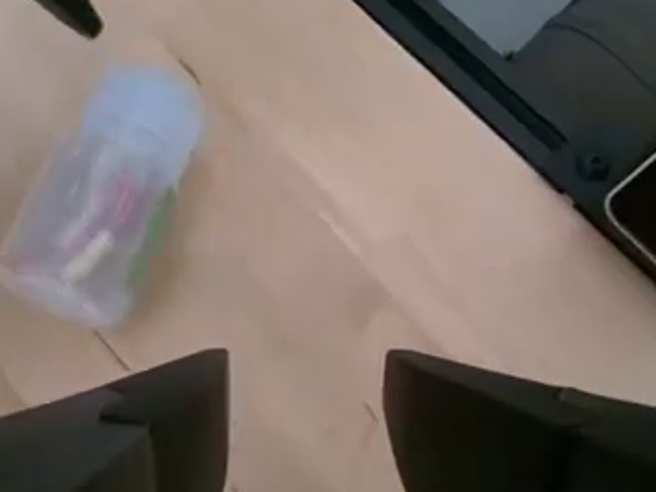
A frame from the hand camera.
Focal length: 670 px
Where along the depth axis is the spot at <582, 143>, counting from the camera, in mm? About 195 millimetres.
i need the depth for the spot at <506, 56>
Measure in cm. About 20.6 centimetres.
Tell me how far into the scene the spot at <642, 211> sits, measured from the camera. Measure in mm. About 168 millimetres.
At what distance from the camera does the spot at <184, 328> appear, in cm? About 16.8 centimetres.
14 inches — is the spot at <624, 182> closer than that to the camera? Yes.
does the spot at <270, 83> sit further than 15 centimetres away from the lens Yes.
